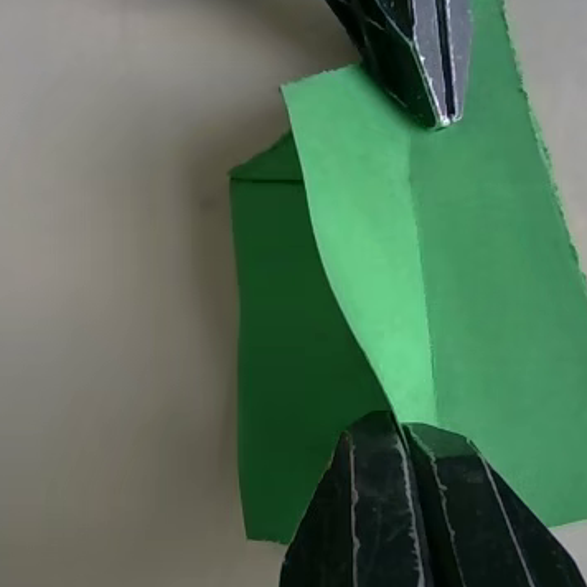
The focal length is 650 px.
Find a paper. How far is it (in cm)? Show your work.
Pixel: (459, 291)
Endpoints: (240, 333), (567, 234)
Size in the image = √((567 − 240)² + (333 − 234)²) = 342 px
Real size ≈ 6.9 cm
Distance = focal length × real size ÷ size in the image = 650 × 6.9 ÷ 342 = 13.1 cm
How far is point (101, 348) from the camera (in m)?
0.11
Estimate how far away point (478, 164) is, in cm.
13.6
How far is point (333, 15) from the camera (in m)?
0.15
